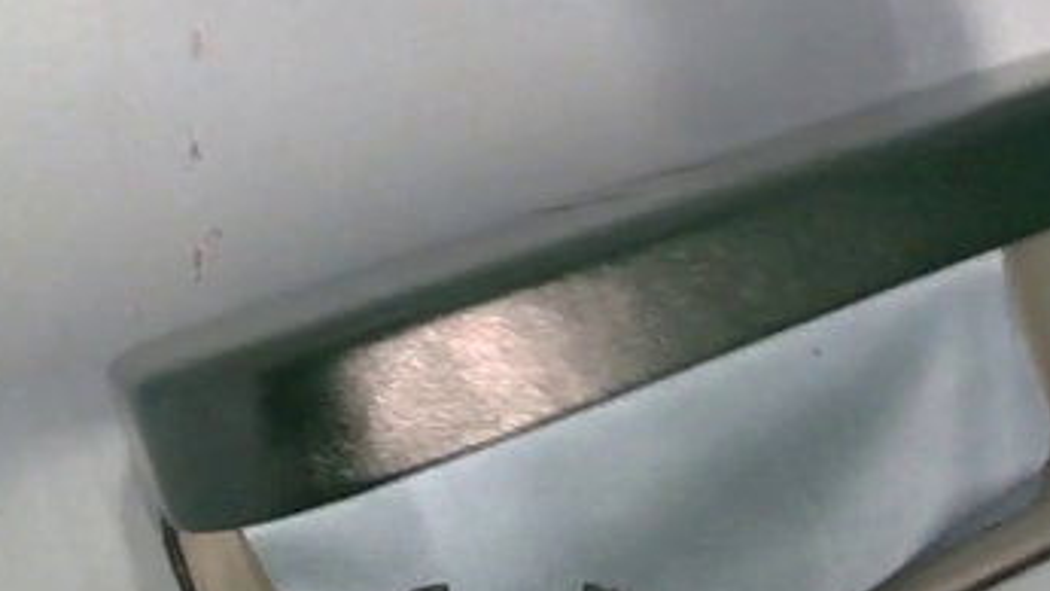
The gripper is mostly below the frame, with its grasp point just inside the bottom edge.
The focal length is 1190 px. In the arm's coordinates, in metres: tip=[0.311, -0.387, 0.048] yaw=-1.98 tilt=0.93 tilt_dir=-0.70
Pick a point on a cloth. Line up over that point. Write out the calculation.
Cloth: at (698, 525)
Spot straight below the gripper: (429, 556)
Gap right in the image ≈ 0.045 m
Gap up in the image ≈ 0.003 m
Image right, in the arm's axes = (cos(yaw), sin(yaw)) = (cos(-1.98), sin(-1.98)) = (-0.398, -0.917)
Image up, in the arm's axes = (-sin(yaw), cos(yaw)) = (0.917, -0.398)
Move = gap right × image right + gap up × image up = 0.045 × (-0.398, -0.917) + 0.003 × (0.917, -0.398) = (-0.015, -0.042) m
Target = tip + move = (0.311, -0.387) + (-0.015, -0.042) = (0.296, -0.429) m
Distance to move = √((-0.015)² + (-0.042)²) = 0.045 m
Lined up before moving (within 0.02 m)? 0.045 ≥ 0.02, so no
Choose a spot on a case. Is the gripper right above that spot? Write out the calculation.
Case: at (759, 251)
Spot straight below the gripper: (429, 556)
Gap right in the image ≈ 0.007 m
Gap up in the image ≈ 0.035 m
Image right, in the arm's axes = (cos(yaw), sin(yaw)) = (cos(-1.98), sin(-1.98)) = (-0.398, -0.917)
Image up, in the arm's axes = (-sin(yaw), cos(yaw)) = (0.917, -0.398)
Move = gap right × image right + gap up × image up = 0.007 × (-0.398, -0.917) + 0.035 × (0.917, -0.398) = (0.029, -0.020) m
Target = tip + move = (0.311, -0.387) + (0.029, -0.020) = (0.340, -0.407) m
Distance to move = √(0.029² + (-0.020)²) = 0.035 m
Lined up (within 0.02 m)? 0.035 ≥ 0.02, so no
